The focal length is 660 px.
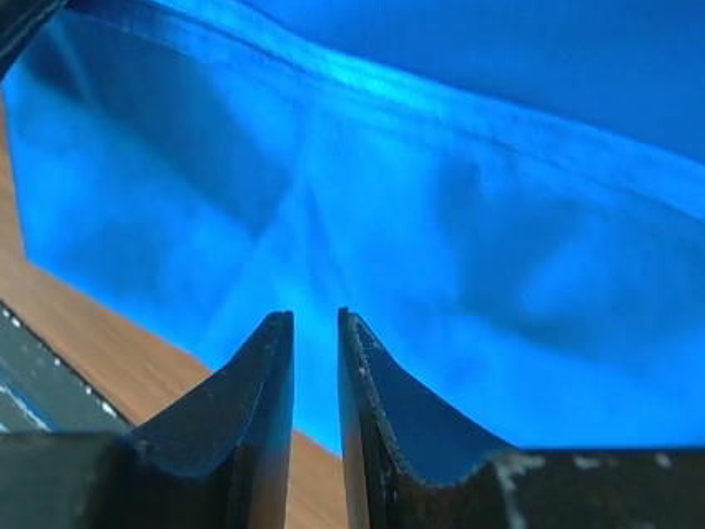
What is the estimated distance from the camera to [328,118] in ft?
0.499

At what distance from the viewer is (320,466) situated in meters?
0.241

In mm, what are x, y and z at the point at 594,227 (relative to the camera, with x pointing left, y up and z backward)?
(-46, 7, -127)

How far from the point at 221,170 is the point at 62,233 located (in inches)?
3.46

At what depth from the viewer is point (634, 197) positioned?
0.121 metres

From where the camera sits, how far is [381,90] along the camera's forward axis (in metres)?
0.139

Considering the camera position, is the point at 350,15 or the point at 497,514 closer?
the point at 497,514

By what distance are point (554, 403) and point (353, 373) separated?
0.071m

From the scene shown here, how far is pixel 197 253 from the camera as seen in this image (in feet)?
0.645

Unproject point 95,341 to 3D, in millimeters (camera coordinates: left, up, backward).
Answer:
(117, -35, -292)

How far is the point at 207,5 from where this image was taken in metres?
0.158

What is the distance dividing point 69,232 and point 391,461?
196mm

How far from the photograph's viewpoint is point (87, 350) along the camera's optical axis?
0.301 m

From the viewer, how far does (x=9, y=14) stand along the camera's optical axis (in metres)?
0.148

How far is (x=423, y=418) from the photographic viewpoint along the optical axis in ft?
0.286

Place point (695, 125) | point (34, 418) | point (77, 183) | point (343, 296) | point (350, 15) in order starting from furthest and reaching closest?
point (34, 418)
point (77, 183)
point (343, 296)
point (350, 15)
point (695, 125)

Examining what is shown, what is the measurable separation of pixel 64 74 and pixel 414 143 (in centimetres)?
12.6

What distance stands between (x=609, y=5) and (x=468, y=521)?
97 millimetres

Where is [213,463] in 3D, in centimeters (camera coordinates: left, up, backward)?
(1.4, -1.9, -6.4)

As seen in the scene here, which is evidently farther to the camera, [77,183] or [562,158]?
[77,183]

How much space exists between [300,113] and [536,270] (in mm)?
66

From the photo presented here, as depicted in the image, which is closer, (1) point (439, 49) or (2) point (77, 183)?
(1) point (439, 49)

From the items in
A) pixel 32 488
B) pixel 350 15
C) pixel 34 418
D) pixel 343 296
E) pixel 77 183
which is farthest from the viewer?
pixel 34 418
